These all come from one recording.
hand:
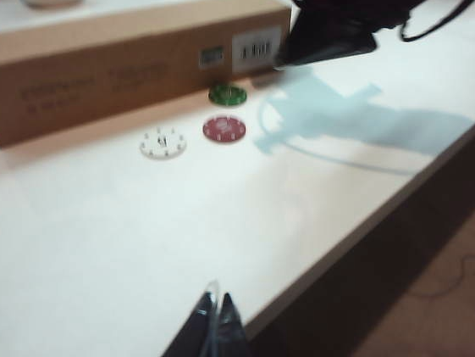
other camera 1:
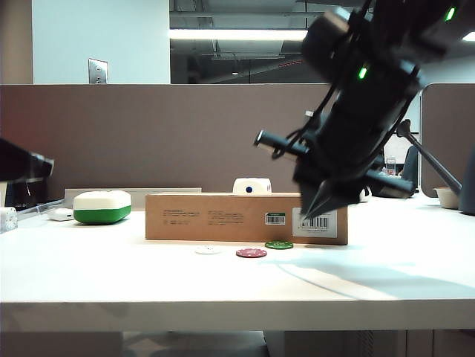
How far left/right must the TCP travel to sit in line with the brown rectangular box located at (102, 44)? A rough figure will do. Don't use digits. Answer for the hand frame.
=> Left by four inches.
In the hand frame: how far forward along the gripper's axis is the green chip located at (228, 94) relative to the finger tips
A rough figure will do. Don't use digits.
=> Twelve inches.
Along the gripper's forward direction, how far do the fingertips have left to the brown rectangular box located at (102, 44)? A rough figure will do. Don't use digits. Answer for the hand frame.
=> Ten inches.
